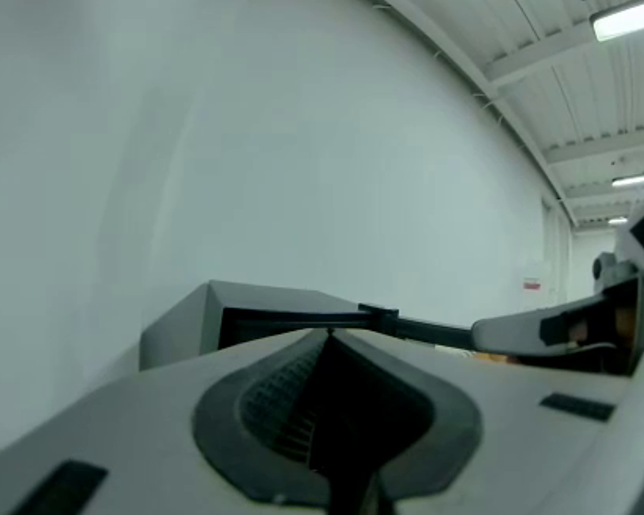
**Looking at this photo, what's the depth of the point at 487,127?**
1719mm

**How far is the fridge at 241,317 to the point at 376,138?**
995mm

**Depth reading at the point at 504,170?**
1844mm

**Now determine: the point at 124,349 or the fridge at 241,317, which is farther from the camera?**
the point at 124,349

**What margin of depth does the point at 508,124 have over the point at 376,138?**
945mm

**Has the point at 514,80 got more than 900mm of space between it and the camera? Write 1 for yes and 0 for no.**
1

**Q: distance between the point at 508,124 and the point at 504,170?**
723mm

